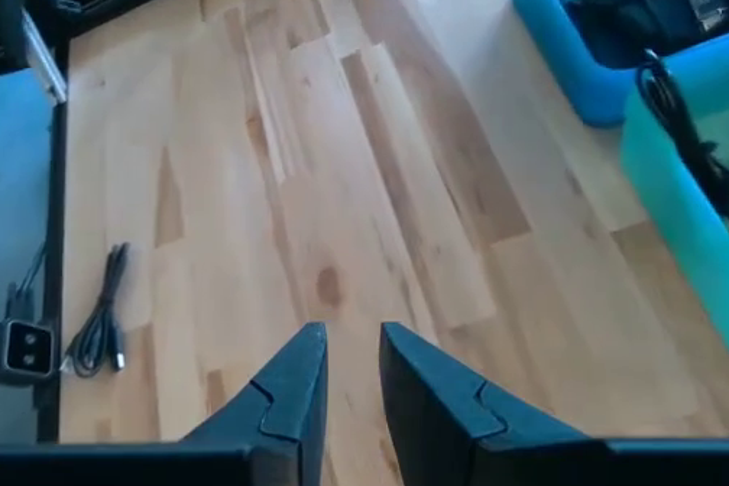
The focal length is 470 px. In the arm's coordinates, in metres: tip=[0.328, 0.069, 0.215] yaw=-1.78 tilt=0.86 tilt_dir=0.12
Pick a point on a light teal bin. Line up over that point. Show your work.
Light teal bin: pixel (725, 83)
Going straight down, the gripper lands at: (453, 432)
Gap right in the picture: about 0.199 m
Gap up in the picture: about 0.205 m
Picture right, in the arm's axes = (cos(yaw), sin(yaw)) = (cos(-1.78), sin(-1.78)) = (-0.208, -0.978)
Picture up, in the arm's axes = (-sin(yaw), cos(yaw)) = (0.978, -0.208)
Move = gap right * picture right + gap up * picture up = 0.199 * (-0.208, -0.978) + 0.205 * (0.978, -0.208) = (0.159, -0.237) m
Goal = tip + move = (0.328, 0.069) + (0.159, -0.237) = (0.487, -0.168) m
Length of the move = sqrt(0.159^2 + (-0.237)^2) = 0.285 m
Lined up already (within 0.02 m)? 0.285 >= 0.02, so no
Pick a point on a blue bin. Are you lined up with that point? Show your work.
Blue bin: pixel (596, 86)
Going straight down, the gripper lands at: (453, 432)
Gap right in the picture: about 0.123 m
Gap up in the picture: about 0.209 m
Picture right, in the arm's axes = (cos(yaw), sin(yaw)) = (cos(-1.78), sin(-1.78)) = (-0.208, -0.978)
Picture up, in the arm's axes = (-sin(yaw), cos(yaw)) = (0.978, -0.208)
Move = gap right * picture right + gap up * picture up = 0.123 * (-0.208, -0.978) + 0.209 * (0.978, -0.208) = (0.179, -0.164) m
Goal = tip + move = (0.328, 0.069) + (0.179, -0.164) = (0.507, -0.095) m
Length of the move = sqrt(0.179^2 + (-0.164)^2) = 0.243 m
Lined up (within 0.02 m)? 0.243 >= 0.02, so no
